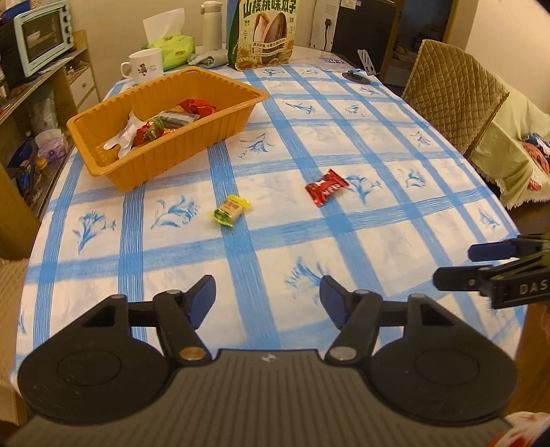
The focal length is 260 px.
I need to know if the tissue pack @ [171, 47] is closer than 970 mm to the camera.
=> yes
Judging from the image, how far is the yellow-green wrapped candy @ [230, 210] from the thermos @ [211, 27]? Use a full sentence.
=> Going straight from the yellow-green wrapped candy @ [230, 210] to the thermos @ [211, 27] covers 727 mm.
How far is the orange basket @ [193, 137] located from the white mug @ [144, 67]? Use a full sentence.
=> The direct distance between the orange basket @ [193, 137] and the white mug @ [144, 67] works out to 356 mm.
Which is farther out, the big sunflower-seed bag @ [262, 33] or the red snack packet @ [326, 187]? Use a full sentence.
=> Of the big sunflower-seed bag @ [262, 33] and the red snack packet @ [326, 187], the one sitting further away is the big sunflower-seed bag.
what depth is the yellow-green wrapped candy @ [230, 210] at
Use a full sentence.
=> From where the picture was taken, the yellow-green wrapped candy @ [230, 210] is about 278 mm away.
